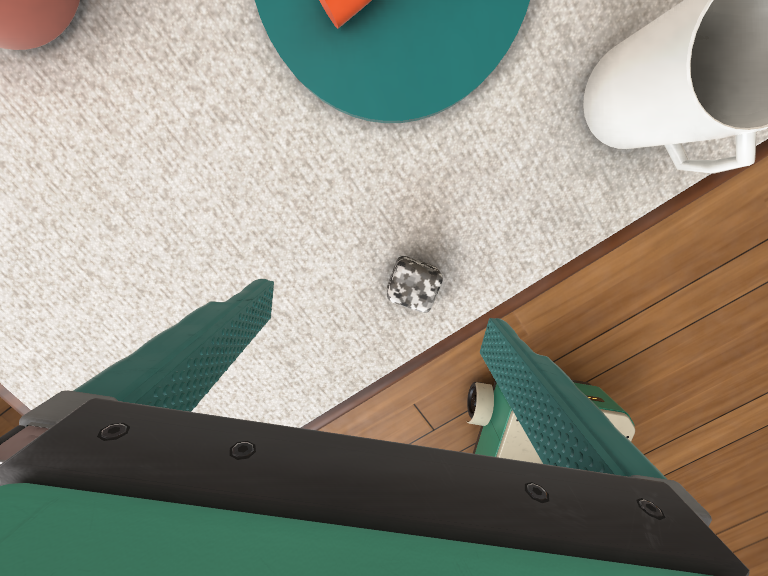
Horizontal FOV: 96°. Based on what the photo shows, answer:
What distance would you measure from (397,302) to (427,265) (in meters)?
0.037

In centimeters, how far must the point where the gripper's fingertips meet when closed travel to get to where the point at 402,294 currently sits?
5.0

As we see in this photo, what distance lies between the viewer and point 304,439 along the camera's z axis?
0.234 feet

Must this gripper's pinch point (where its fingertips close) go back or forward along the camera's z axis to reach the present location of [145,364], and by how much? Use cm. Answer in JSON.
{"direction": "back", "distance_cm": 10.5}

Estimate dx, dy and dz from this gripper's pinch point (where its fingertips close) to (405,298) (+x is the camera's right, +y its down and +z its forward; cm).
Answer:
(1.8, -1.0, 4.6)

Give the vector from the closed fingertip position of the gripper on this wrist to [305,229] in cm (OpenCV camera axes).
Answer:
(-5.9, -6.4, 6.2)

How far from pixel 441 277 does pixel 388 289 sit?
40 millimetres

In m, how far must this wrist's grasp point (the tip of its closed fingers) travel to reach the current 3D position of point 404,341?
0.095

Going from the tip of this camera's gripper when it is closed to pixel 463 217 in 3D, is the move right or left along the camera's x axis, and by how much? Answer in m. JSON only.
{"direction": "right", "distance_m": 0.064}

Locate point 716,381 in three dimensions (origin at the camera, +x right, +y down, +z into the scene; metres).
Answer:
(1.116, 0.314, 1.154)

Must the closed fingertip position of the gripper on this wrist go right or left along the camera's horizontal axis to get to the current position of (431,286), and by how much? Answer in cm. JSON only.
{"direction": "right", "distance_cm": 3.7}

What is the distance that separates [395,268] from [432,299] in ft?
0.118

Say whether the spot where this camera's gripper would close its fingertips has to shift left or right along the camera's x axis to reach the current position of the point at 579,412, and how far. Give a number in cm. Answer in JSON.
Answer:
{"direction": "right", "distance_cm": 7.1}

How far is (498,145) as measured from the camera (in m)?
0.252

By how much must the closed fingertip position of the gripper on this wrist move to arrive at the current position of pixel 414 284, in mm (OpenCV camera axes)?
(25, -20, 43)

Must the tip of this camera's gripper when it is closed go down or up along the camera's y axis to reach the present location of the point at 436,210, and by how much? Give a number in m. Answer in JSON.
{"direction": "up", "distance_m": 0.078}

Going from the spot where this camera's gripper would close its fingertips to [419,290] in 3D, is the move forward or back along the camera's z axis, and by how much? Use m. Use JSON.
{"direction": "forward", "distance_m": 0.044}

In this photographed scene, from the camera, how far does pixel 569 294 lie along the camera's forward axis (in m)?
1.068

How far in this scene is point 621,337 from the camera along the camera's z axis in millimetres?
1109

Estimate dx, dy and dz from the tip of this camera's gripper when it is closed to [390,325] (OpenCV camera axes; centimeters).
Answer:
(0.8, 1.4, 8.4)
